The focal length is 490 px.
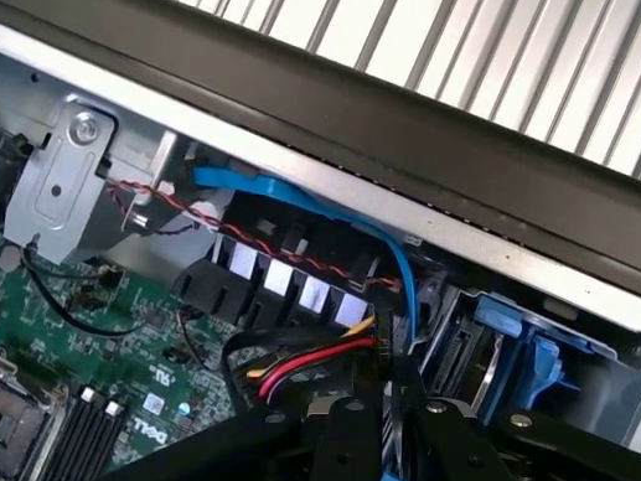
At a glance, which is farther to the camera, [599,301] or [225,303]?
[225,303]

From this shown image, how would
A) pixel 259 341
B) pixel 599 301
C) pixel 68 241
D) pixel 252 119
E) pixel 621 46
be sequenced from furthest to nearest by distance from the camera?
pixel 621 46 > pixel 68 241 > pixel 259 341 > pixel 252 119 > pixel 599 301

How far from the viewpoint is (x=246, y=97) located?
18.1 centimetres

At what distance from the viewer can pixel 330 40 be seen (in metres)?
0.36

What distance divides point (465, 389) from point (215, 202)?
155 millimetres

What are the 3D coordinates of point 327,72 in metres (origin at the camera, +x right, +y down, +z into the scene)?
(0.003, -0.062, 0.179)

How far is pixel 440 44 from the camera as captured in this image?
13.69 inches

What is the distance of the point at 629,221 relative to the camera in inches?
6.02

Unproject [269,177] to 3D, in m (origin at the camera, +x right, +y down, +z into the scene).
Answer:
(-0.019, -0.024, 0.186)

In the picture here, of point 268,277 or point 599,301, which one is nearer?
point 599,301

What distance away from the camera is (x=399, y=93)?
175 mm

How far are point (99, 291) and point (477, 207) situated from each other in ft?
0.96

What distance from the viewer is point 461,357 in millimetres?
179

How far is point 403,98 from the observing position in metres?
0.17

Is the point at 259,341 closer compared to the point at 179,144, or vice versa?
the point at 179,144

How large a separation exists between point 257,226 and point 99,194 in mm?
92

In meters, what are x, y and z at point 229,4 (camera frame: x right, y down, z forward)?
(-0.069, -0.182, 0.377)

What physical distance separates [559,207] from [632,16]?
0.26 meters

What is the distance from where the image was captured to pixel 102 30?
0.20 meters

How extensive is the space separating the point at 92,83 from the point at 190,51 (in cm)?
4.4

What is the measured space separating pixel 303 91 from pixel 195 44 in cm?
4.7

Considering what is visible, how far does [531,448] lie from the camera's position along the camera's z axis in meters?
0.09

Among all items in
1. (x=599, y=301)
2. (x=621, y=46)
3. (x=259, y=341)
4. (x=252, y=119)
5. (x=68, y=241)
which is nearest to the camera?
(x=599, y=301)
